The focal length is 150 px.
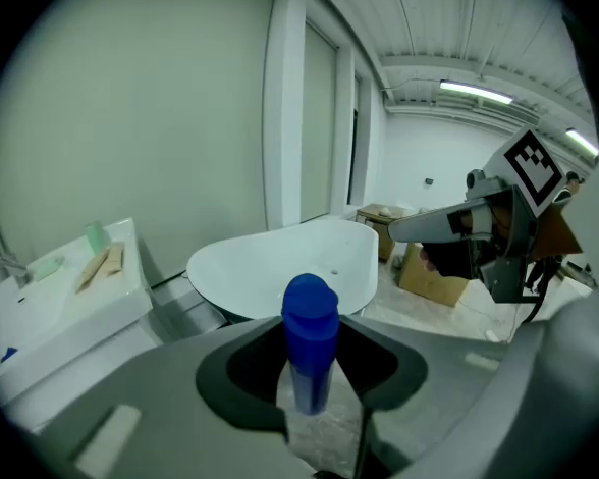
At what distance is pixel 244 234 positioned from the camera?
1.03 meters

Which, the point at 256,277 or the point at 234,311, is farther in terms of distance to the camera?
the point at 256,277

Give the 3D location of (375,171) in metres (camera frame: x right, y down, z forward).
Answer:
(1.405, -1.275, 2.558)

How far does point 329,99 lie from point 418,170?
8.707ft

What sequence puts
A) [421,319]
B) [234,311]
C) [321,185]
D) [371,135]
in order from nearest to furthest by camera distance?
[234,311] < [421,319] < [321,185] < [371,135]

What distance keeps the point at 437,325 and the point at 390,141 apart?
3.59 m

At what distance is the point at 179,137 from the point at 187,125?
71mm

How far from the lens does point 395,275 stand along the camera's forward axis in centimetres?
139.7

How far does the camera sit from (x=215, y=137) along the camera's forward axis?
0.69m

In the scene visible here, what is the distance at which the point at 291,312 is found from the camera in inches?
3.13

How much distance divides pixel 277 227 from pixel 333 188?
3.292ft

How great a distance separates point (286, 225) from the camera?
3.671 ft

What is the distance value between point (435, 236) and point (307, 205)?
4.657 feet

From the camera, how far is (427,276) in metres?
1.03

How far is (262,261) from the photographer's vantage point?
885 mm

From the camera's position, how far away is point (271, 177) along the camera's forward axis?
1.01 metres

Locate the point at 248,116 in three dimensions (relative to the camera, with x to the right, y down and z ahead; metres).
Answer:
(-0.328, -0.767, 0.797)

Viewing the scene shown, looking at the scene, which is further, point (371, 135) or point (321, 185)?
point (371, 135)

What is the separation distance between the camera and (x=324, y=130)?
1387 millimetres

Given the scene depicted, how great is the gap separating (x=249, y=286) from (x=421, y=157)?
3.94 metres

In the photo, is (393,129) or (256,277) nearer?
(256,277)

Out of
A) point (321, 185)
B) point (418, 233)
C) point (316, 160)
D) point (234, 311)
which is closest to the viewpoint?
point (418, 233)

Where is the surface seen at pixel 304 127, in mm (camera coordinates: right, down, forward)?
(31, -951, 1149)
